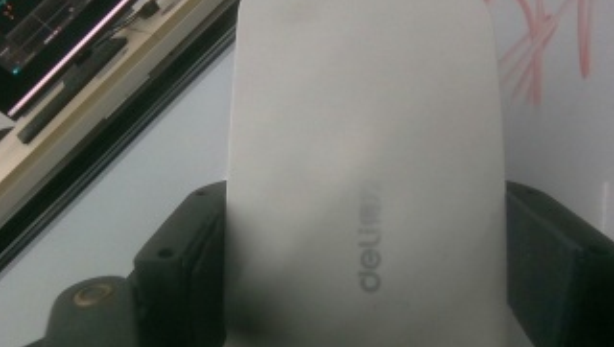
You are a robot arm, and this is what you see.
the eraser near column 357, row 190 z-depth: 8.9 cm.
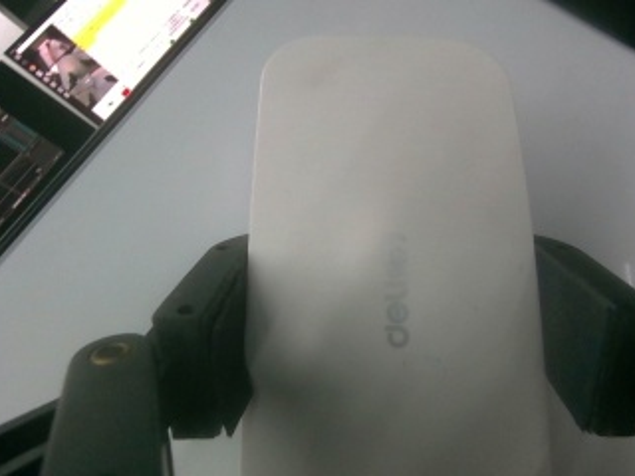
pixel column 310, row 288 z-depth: 8.8 cm.
